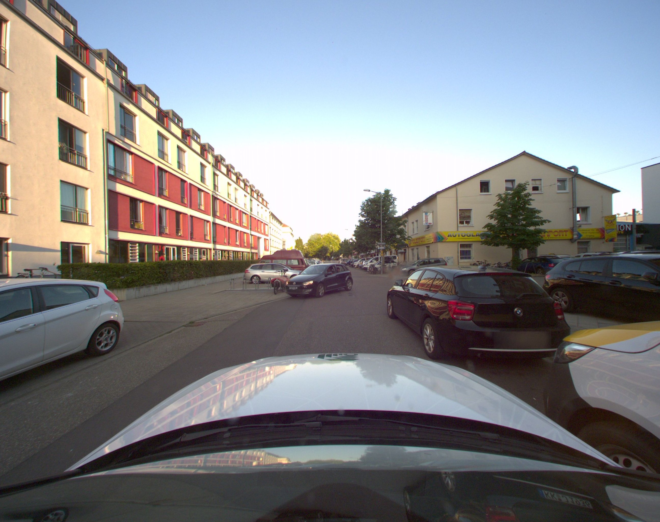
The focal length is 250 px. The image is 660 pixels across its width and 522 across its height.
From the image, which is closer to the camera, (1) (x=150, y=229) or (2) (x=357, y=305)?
(2) (x=357, y=305)

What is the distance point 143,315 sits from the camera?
301 inches

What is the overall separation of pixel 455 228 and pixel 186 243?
1107 inches

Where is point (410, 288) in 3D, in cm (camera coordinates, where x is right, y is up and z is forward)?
(158, -60, 517)

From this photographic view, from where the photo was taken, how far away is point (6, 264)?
12.0 metres

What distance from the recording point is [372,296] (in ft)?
33.5

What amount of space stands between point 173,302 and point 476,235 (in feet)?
85.0

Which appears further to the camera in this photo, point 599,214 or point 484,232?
point 599,214

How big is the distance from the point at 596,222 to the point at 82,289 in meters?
37.6

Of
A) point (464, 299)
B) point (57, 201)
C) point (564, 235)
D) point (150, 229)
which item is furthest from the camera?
point (564, 235)

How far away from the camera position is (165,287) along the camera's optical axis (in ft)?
42.5

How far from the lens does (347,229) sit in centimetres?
5687

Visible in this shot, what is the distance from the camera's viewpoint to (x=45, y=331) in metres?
3.63

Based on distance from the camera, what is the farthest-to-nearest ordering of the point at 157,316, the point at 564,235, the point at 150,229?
the point at 564,235, the point at 150,229, the point at 157,316

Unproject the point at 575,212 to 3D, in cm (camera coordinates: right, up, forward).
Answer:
(2410, 461, 2474)

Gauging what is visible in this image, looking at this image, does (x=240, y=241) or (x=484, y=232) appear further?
(x=240, y=241)

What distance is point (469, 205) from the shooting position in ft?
82.2

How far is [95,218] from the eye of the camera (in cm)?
1628

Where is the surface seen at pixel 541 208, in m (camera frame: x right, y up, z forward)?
(21.09, 5.16, 25.13)

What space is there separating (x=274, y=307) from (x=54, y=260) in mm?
14633

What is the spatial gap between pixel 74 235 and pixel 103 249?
2005mm

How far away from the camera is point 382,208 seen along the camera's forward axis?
28752mm

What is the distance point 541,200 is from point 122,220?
37.7 meters
